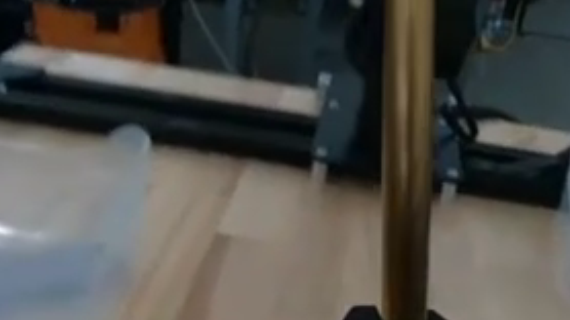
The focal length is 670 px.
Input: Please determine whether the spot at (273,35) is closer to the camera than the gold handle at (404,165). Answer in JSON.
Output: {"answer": false}
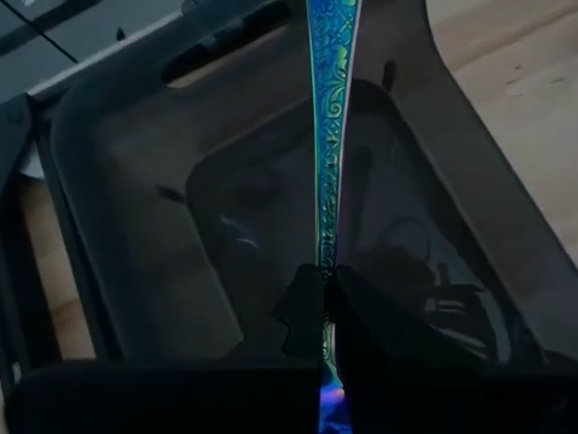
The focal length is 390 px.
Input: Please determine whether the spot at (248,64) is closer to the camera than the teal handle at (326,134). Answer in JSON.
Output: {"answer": false}
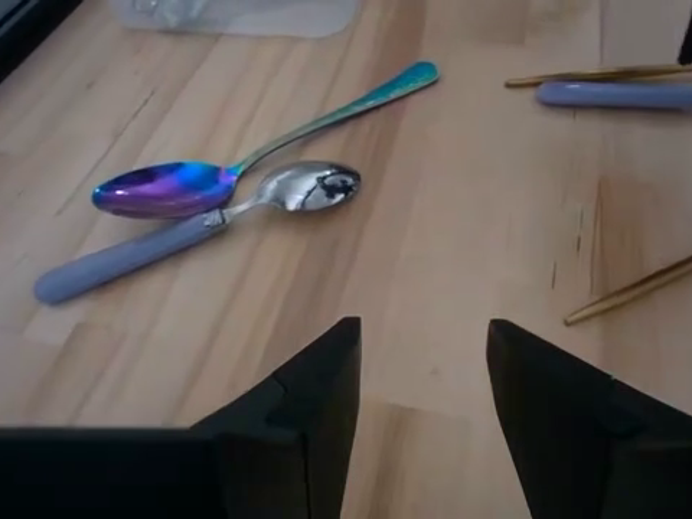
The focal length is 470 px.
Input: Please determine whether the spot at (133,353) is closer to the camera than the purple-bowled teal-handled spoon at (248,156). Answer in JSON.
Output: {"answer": true}
